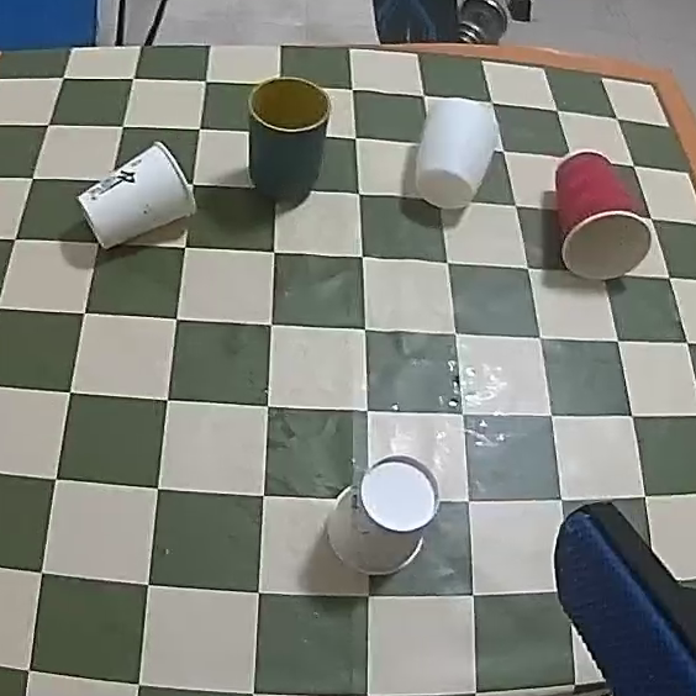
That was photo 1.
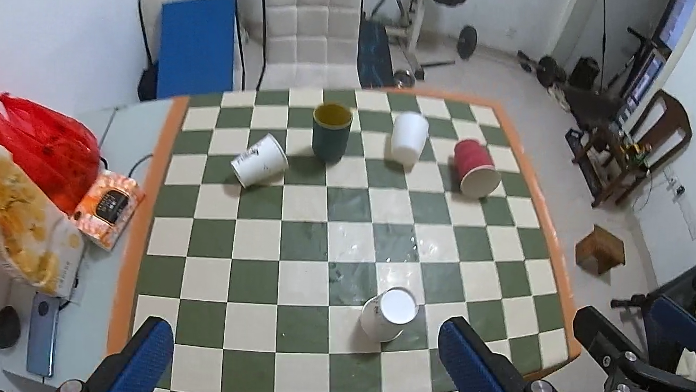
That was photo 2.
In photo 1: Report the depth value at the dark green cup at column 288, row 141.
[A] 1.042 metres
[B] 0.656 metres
B
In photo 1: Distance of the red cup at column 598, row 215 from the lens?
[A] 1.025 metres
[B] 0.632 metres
B
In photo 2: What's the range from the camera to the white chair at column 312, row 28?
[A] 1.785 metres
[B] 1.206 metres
B
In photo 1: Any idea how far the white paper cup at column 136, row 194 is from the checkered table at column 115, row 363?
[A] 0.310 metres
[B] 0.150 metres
B
